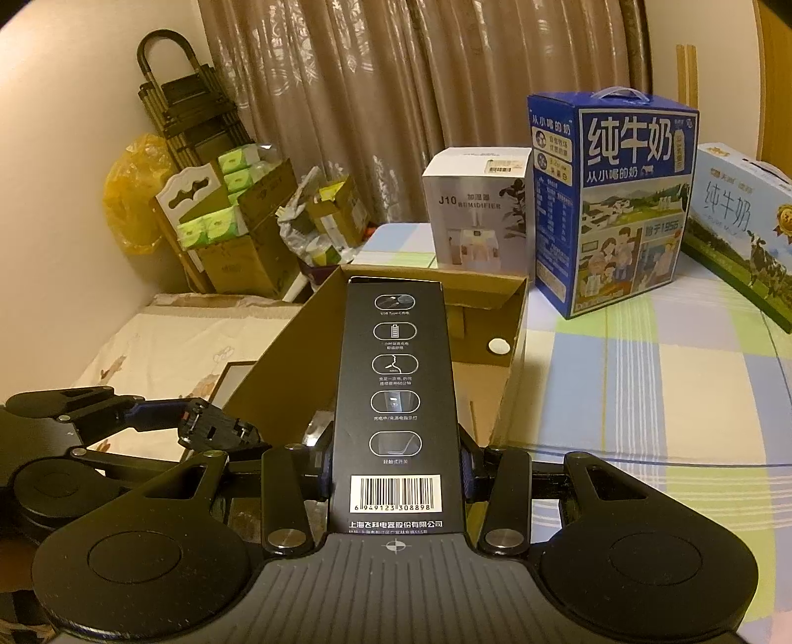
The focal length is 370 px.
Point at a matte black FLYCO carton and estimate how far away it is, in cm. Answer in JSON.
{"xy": [397, 475], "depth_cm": 9.9}
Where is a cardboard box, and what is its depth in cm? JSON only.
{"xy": [614, 162], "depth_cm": 31.7}
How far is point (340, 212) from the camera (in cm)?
107.2
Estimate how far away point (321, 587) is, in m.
0.04
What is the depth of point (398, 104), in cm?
132.2
